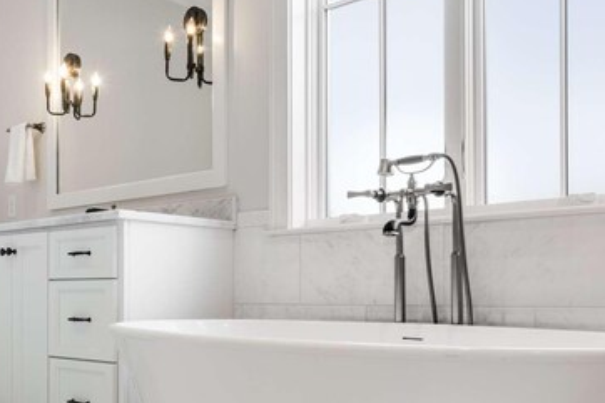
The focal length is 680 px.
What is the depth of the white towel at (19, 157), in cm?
361.1
